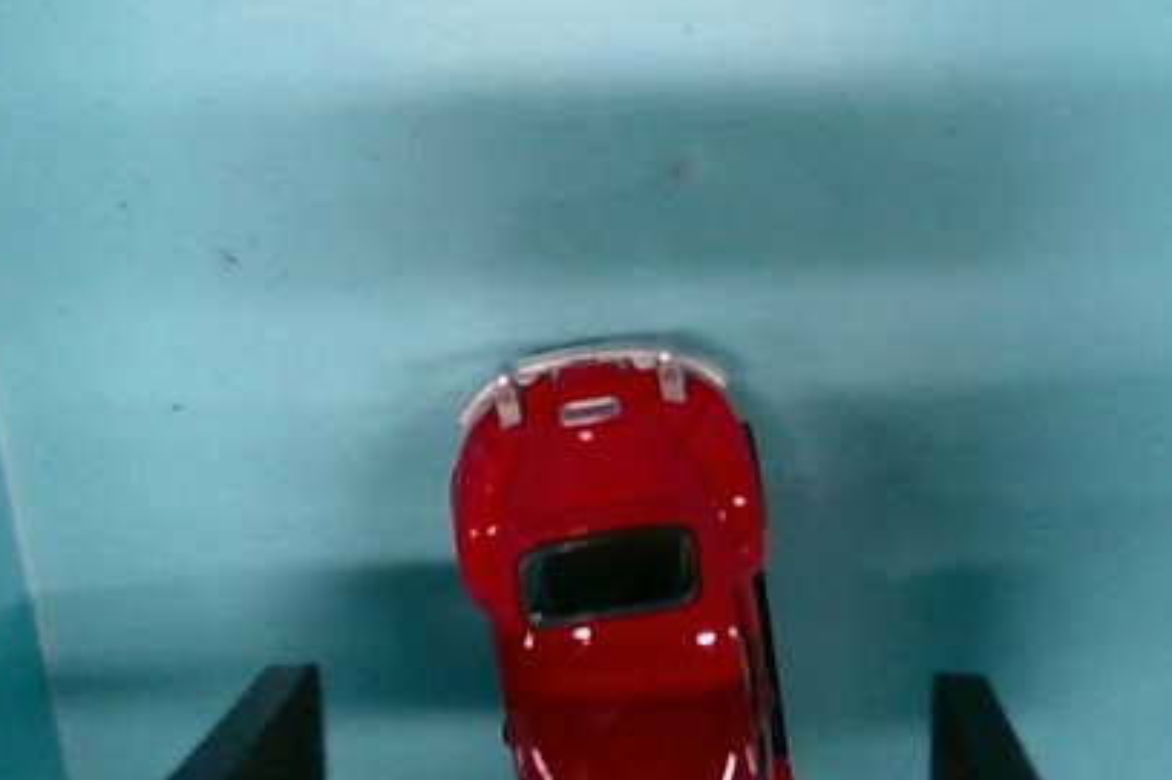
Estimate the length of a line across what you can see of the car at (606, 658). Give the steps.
Physical size ≈ 3.9 cm
Edges: (499, 671), (774, 640)
Size in pixels = √((774 − 499)² + (671 − 640)²) = 277 px
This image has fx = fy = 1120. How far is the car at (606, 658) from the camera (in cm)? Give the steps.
Distance from the camera = focal length × physical size / size in pixels = 1120 × 3.9 / 277 = 15.8 cm
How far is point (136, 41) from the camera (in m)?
0.159
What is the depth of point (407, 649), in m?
0.190
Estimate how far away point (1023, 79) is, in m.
0.169
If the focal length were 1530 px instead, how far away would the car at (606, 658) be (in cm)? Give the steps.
Distance from the camera = focal length × physical size / size in pixels = 1530 × 3.9 / 277 = 21.5 cm
